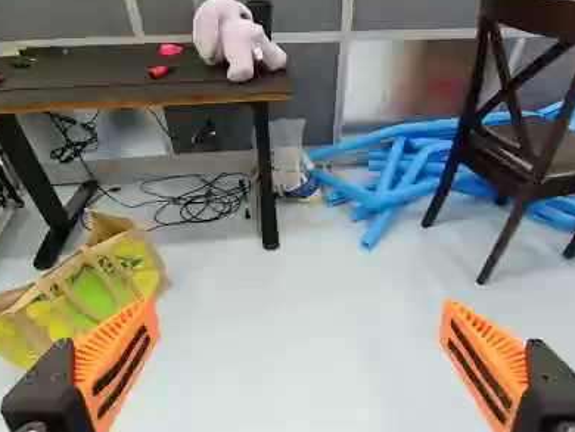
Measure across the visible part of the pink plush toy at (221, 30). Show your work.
Actual span ≈ 25.5 cm
Opposite edges: (200, 4), (254, 69)
Span in pixels = √((254 - 200)² + (69 - 4)²) = 85 px
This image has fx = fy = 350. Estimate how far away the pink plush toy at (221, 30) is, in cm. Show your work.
Distance from the camera = focal length · actual span / span in pixels = 350 · 25.5 / 85 = 105.0 cm
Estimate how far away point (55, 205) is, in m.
1.404
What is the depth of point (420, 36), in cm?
154.8
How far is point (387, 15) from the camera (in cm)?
147.8
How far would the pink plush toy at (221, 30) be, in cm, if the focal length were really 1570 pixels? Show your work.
Distance from the camera = focal length · actual span / span in pixels = 1570 · 25.5 / 85 = 471.0 cm
